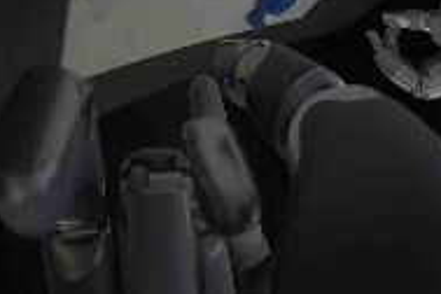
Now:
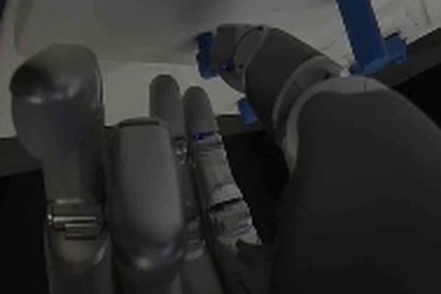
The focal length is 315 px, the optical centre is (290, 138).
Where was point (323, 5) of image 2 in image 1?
out of view
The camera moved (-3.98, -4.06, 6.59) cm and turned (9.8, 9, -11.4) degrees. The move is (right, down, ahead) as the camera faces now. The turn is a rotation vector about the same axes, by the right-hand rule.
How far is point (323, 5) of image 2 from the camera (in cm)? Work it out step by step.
Match in image 1: out of view, so can't triangulate
Estimated depth: about 16.0 cm
